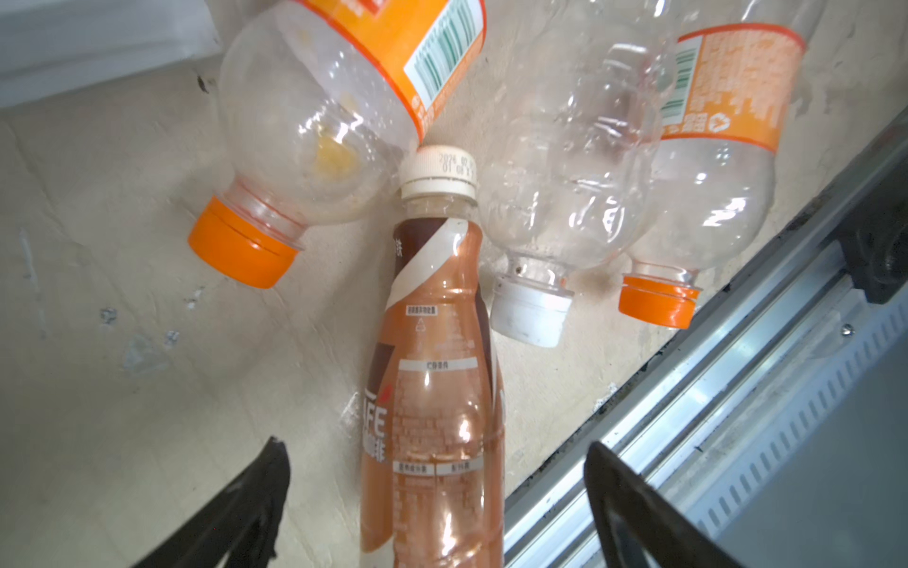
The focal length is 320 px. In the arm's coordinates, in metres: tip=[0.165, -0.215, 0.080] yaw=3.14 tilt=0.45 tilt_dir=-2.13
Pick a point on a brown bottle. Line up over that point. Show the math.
Brown bottle: pixel (432, 393)
Where the gripper would land: (432, 434)
Error right in the picture ≈ 0.001 m
Error up in the picture ≈ 0.012 m
Picture right, in the arm's axes = (cos(yaw), sin(yaw)) = (cos(3.14), sin(3.14)) = (-1.000, 0.002)
Picture up, in the arm's axes = (-sin(yaw), cos(yaw)) = (-0.002, -1.000)
Move = error right × picture right + error up × picture up = 0.001 × (-1.000, 0.002) + 0.012 × (-0.002, -1.000) = (-0.001, -0.012) m
Goal = tip + move = (0.165, -0.215) + (-0.001, -0.012) = (0.164, -0.227) m
Distance to move = √((-0.001)² + (-0.012)²) = 0.012 m
Lined up before moving (within 0.02 m)? 0.012 < 0.02, so yes
